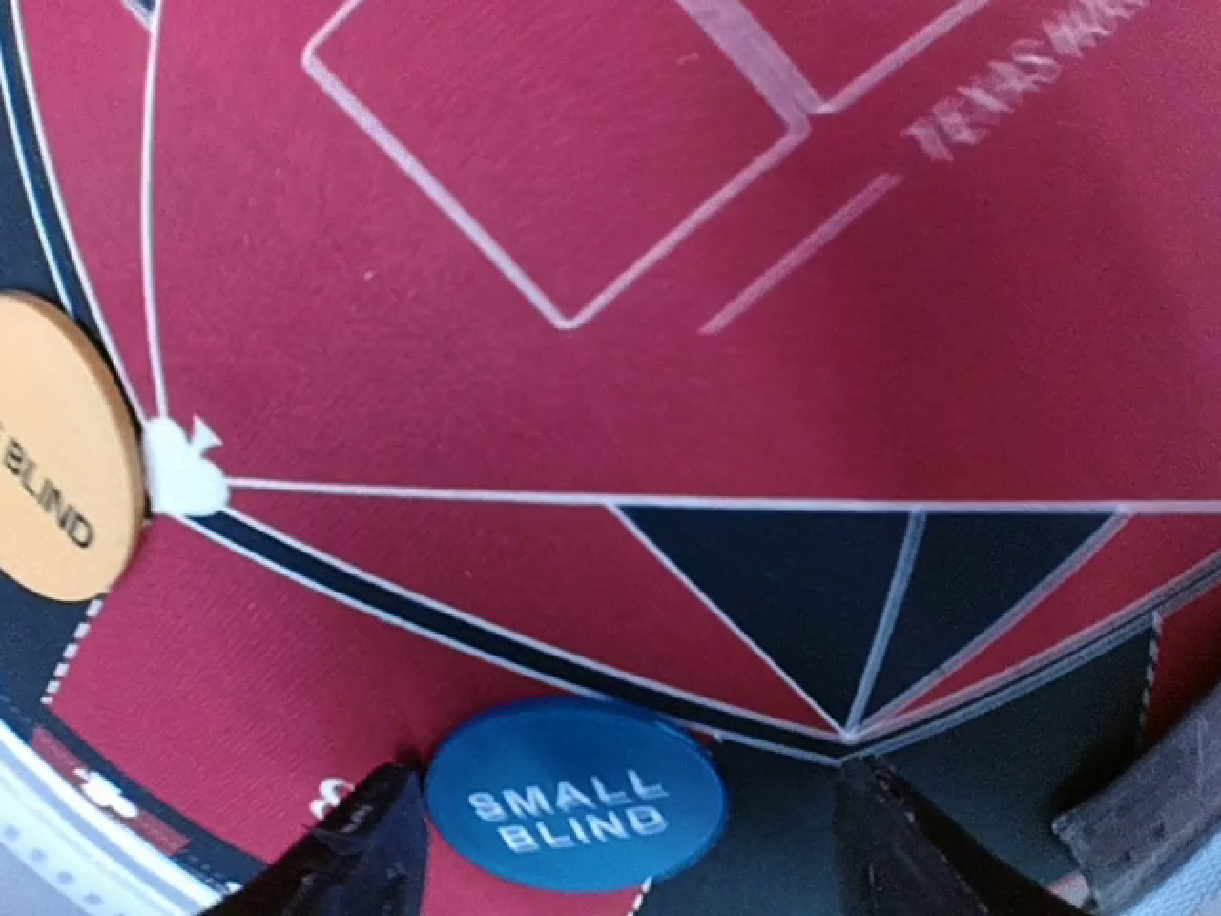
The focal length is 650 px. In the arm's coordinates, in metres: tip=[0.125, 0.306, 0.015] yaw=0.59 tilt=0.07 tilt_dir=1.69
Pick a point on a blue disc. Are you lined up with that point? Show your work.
Blue disc: at (579, 796)
Where the gripper would land: (629, 801)
Error right in the image ≈ -0.008 m
Error up in the image ≈ 0.002 m
Image right, in the arm's axes = (cos(yaw), sin(yaw)) = (cos(0.59), sin(0.59)) = (0.831, 0.556)
Image up, in the arm's axes = (-sin(yaw), cos(yaw)) = (-0.556, 0.831)
Move = error right × image right + error up × image up = -0.008 × (0.831, 0.556) + 0.002 × (-0.556, 0.831) = (-0.008, -0.003) m
New position = tip + move = (0.125, 0.306) + (-0.008, -0.003) = (0.117, 0.303) m
Length of the move = √((-0.008)² + (-0.003)²) = 0.009 m
Lined up (within 0.02 m)? 0.009 < 0.02, so yes
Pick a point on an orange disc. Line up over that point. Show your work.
Orange disc: at (69, 443)
Where the gripper would land: (629, 801)
Error right in the image ≈ -0.078 m
Error up in the image ≈ 0.062 m
Image right, in the arm's axes = (cos(yaw), sin(yaw)) = (cos(0.59), sin(0.59)) = (0.831, 0.556)
Image up, in the arm's axes = (-sin(yaw), cos(yaw)) = (-0.556, 0.831)
Move = error right × image right + error up × image up = -0.078 × (0.831, 0.556) + 0.062 × (-0.556, 0.831) = (-0.099, 0.008) m
New position = tip + move = (0.125, 0.306) + (-0.099, 0.008) = (0.026, 0.314) m
Length of the move = √((-0.099)² + 0.008²) = 0.099 m
Lined up to begin with (within 0.02 m)? 0.099 ≥ 0.02, so no
